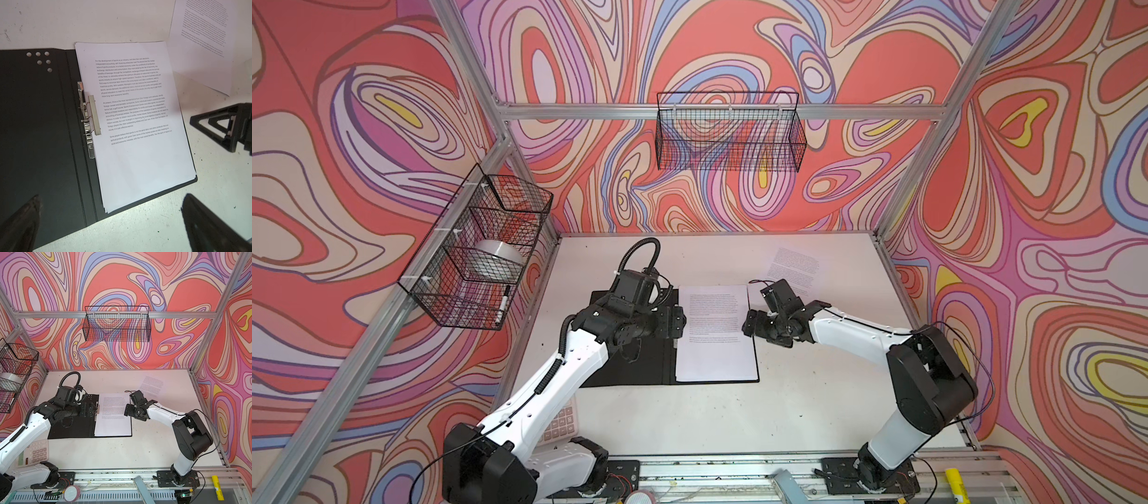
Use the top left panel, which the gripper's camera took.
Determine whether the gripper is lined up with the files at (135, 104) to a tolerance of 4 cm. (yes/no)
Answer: no
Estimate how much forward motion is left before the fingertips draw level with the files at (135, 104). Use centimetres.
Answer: 22.5 cm
